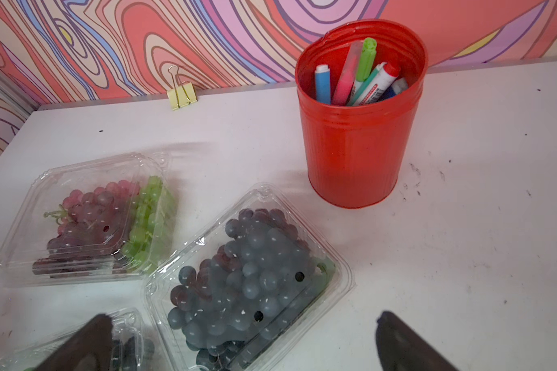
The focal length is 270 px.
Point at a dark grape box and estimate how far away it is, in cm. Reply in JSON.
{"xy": [249, 283], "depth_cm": 24.7}
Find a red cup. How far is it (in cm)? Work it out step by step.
Pixel: (354, 138)
Edge pixels: (297, 94), (410, 126)
Apparent size = sqrt((410 - 297)^2 + (126 - 94)^2) = 117 px
Actual size: about 10.6 cm
Depth = focal length * actual size / apparent size = 270 * 10.6 / 117 = 24.5 cm
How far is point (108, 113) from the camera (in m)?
0.58
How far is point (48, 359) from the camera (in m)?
0.07
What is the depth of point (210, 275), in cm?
26.2
